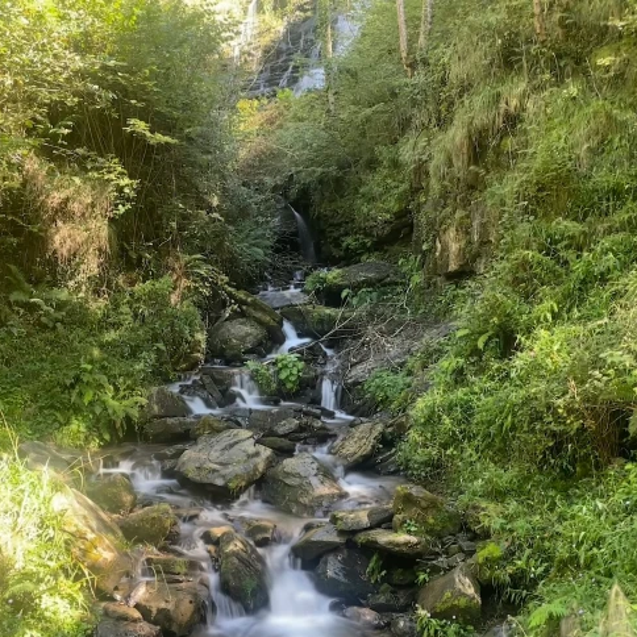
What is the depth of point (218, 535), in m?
6.82
